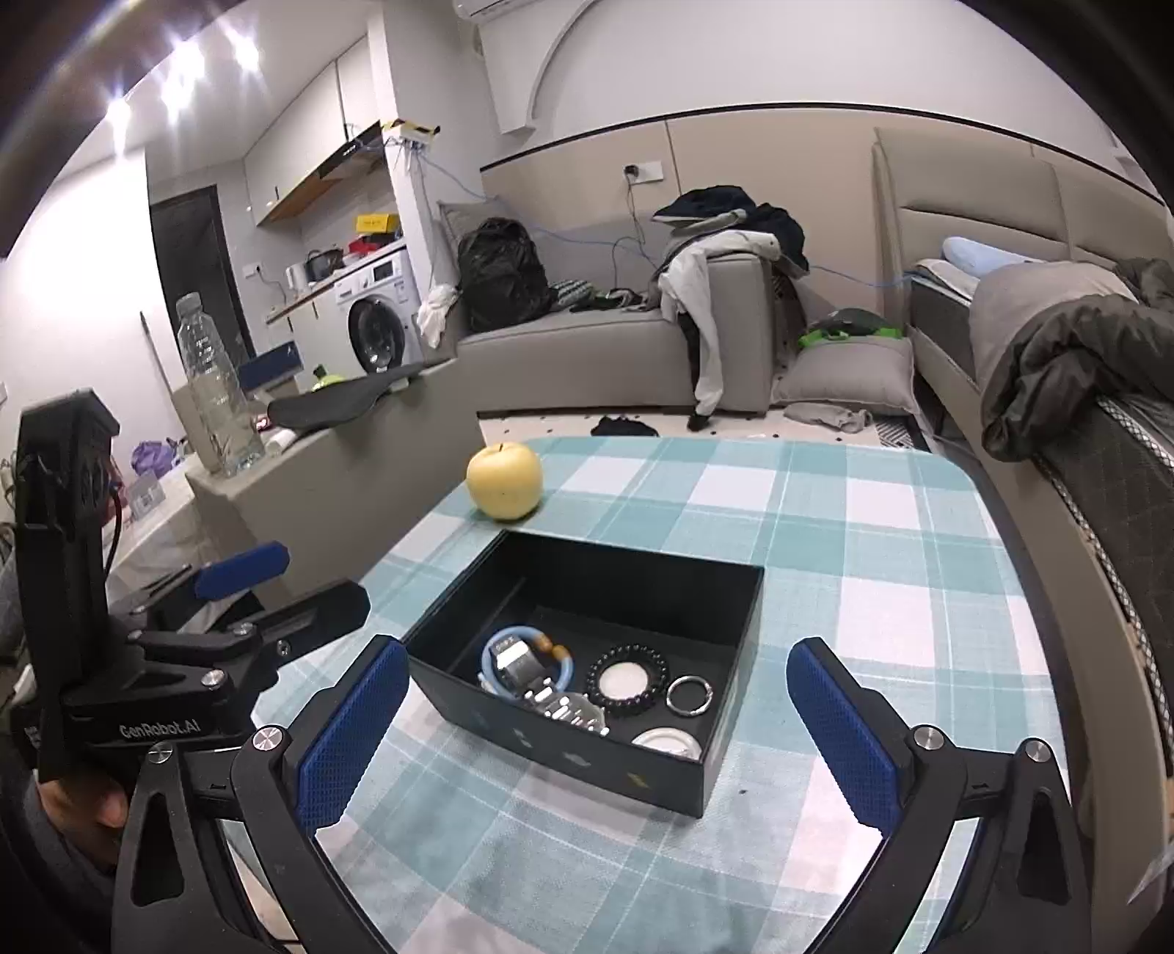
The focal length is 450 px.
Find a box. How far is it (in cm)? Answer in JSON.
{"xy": [593, 597], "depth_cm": 30.2}
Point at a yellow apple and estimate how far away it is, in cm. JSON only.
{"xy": [503, 478], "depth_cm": 41.0}
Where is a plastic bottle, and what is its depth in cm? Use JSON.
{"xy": [226, 402], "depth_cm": 36.2}
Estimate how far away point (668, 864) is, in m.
0.17
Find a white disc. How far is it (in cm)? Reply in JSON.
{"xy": [621, 680], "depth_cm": 26.3}
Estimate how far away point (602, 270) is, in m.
1.74
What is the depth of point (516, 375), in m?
1.60
